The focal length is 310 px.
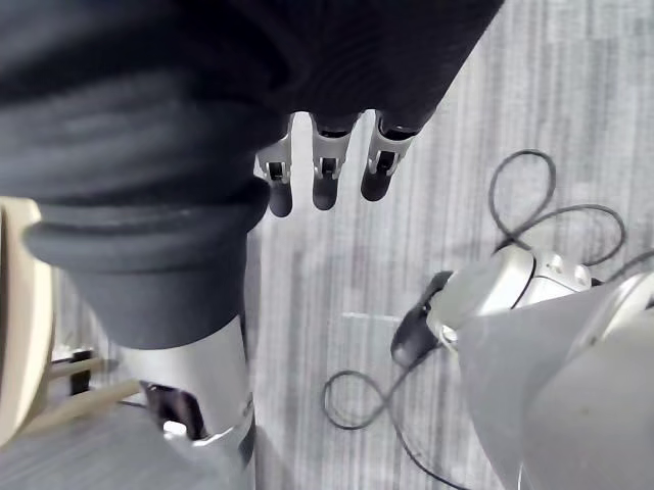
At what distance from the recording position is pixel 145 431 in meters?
0.665

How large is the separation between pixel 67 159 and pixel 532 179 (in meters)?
0.656

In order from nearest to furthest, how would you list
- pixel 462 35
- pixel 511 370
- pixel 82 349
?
pixel 462 35
pixel 511 370
pixel 82 349

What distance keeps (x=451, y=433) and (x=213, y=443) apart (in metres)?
0.632

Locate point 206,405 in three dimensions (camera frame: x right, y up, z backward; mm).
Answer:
(-24, -32, -66)

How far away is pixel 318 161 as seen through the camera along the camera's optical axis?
169mm

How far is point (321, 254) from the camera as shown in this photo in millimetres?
654

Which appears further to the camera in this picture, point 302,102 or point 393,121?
point 393,121

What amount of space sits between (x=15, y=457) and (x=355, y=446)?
0.632m

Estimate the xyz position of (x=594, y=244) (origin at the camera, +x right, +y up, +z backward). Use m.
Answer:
(0.459, 0.020, -0.511)

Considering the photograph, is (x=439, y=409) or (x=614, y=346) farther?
(x=439, y=409)

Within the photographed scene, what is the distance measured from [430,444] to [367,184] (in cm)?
59.7

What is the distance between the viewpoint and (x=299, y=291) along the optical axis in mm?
667

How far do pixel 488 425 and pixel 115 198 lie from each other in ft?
0.620

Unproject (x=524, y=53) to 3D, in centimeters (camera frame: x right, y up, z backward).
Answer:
(36.7, 36.2, -54.6)

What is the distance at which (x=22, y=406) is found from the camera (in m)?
0.309

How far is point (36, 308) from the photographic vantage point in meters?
0.318

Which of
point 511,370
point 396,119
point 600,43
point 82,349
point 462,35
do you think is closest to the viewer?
point 462,35

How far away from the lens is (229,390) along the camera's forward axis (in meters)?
0.069

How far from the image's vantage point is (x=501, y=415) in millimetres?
150

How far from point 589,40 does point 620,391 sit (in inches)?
27.31

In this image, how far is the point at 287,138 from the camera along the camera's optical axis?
0.435ft
